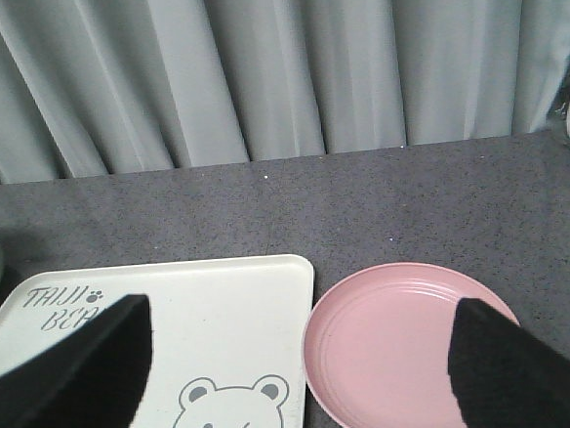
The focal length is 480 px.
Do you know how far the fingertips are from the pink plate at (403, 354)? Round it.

36 cm

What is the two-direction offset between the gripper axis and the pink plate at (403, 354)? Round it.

right 9 cm; down 22 cm

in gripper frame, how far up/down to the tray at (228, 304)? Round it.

down 22 cm

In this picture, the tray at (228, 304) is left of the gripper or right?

left

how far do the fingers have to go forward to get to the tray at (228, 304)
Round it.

37 cm

